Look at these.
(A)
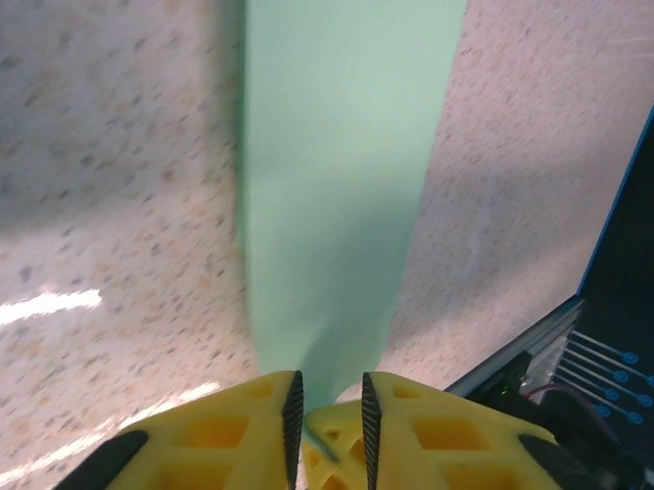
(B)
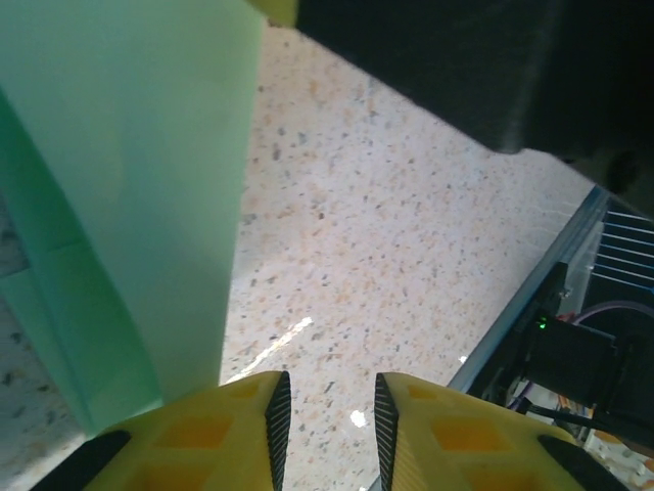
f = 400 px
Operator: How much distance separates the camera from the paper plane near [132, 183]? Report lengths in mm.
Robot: 81 millimetres
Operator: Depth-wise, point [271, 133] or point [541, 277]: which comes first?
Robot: point [271, 133]
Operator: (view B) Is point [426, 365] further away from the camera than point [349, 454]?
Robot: yes
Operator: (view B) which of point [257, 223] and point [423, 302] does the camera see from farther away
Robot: point [423, 302]
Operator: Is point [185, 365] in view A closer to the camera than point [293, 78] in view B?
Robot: no
